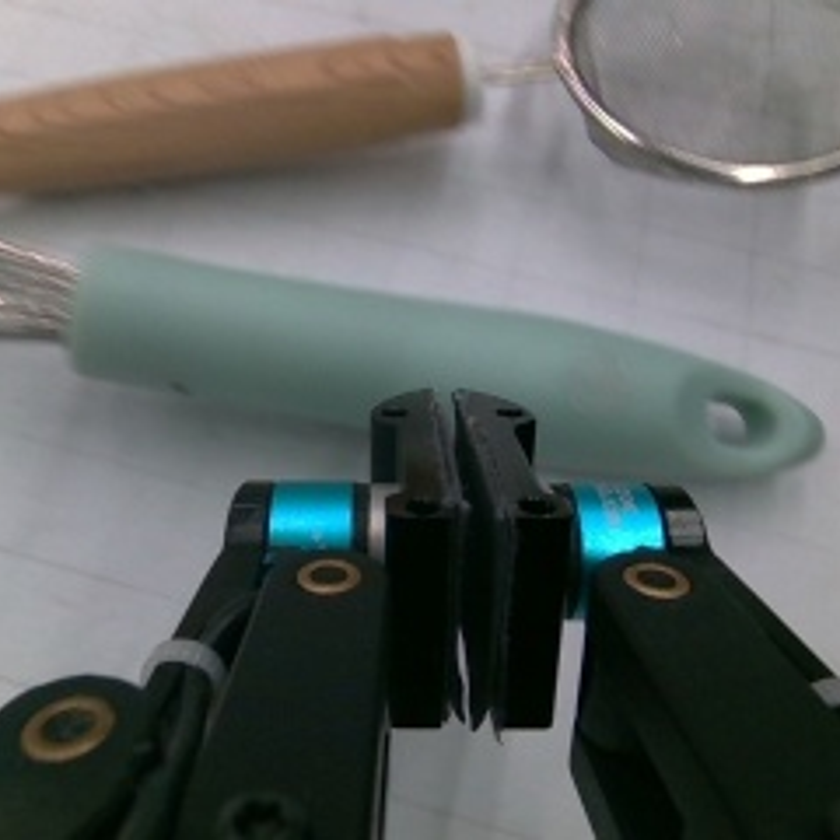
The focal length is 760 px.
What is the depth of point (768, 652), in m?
0.061
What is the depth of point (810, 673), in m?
0.063
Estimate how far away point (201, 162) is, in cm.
14.6
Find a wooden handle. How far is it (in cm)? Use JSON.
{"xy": [271, 110], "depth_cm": 14.0}
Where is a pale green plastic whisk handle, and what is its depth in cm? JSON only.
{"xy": [302, 348], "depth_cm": 12.6}
